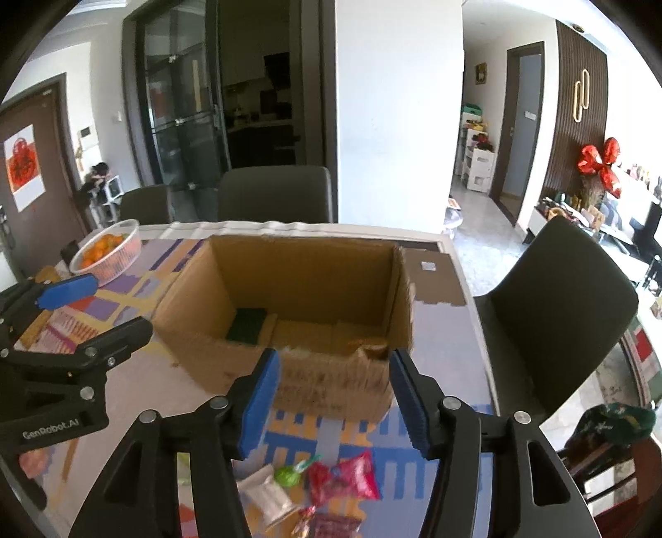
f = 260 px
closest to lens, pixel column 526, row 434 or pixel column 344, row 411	Pixel column 526, row 434
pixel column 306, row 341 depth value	35.2 cm
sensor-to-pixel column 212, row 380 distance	24.4 cm
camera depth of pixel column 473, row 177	283.9 cm
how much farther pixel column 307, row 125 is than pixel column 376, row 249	102.0 cm
